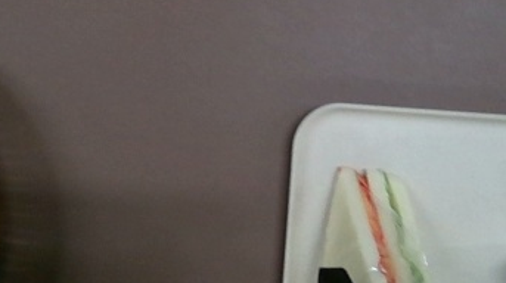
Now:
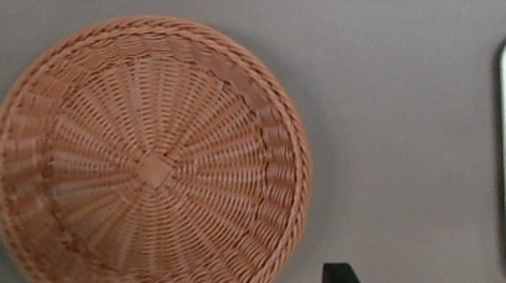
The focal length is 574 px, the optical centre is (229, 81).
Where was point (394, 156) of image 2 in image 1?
[140, 246]
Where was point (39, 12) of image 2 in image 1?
out of view
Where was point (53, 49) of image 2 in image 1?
out of view
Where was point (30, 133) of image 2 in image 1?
out of view
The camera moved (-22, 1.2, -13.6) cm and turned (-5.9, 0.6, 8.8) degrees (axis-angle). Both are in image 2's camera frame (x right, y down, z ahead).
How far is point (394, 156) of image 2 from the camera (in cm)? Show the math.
Match in image 1: (140, 246)
Lens distortion: small
With the camera's turn undone = (140, 246) rotated by (5.9, -0.6, -8.8) degrees = (157, 196)
Parallax in x = 157 - 394 = -237 px
Pixels from centre = 157 - 229 = -72 px
Depth = (focal length × move right - pixels from centre × move ahead) / parallax = (574 × (-22) - (-72) × (-13.6)) / (-237) = (-12628 - 979.2) / (-237) = -13607.2 / (-237) = 57.4 cm
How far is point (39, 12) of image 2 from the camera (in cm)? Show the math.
Match in image 1: out of view, so can't triangulate
Depth ≈ 55.7 cm
